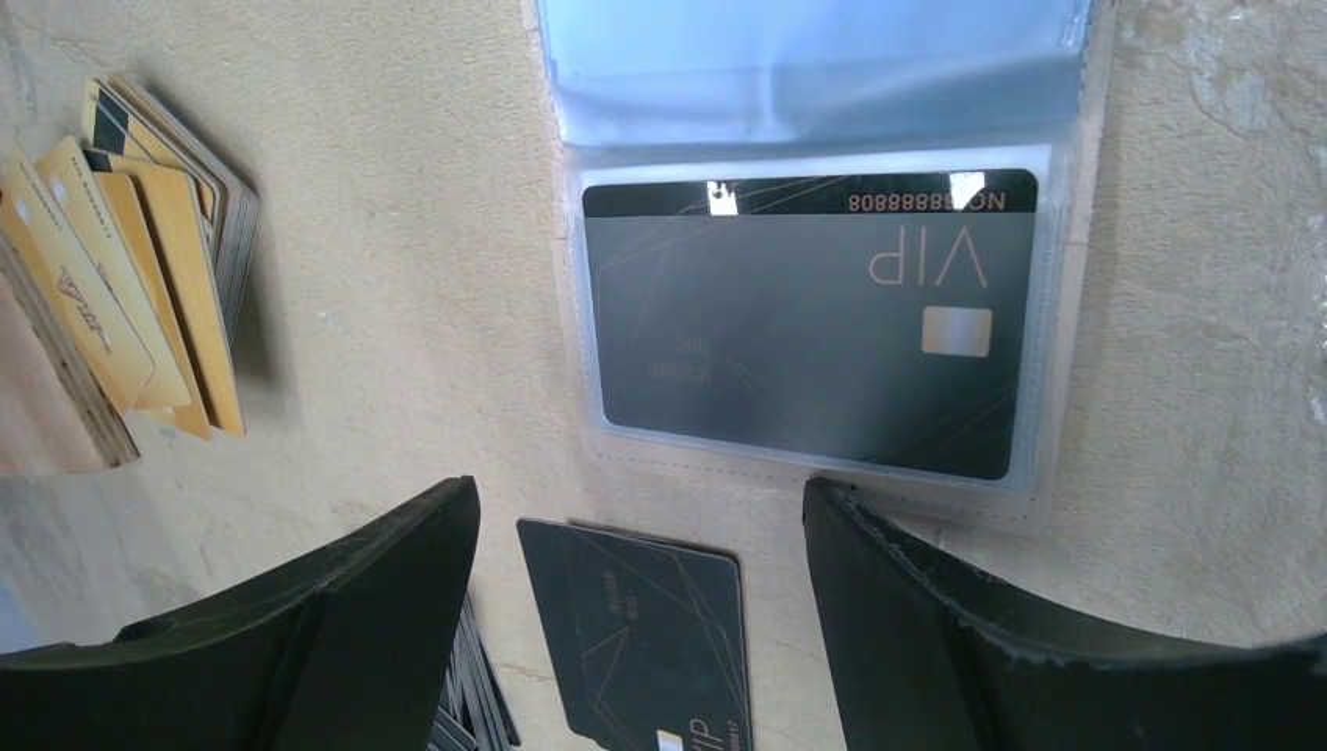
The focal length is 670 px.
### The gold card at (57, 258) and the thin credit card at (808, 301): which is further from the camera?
gold card

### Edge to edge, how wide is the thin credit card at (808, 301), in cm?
5.5

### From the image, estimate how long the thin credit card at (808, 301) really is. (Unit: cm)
8.5

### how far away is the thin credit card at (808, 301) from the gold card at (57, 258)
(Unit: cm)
26.2

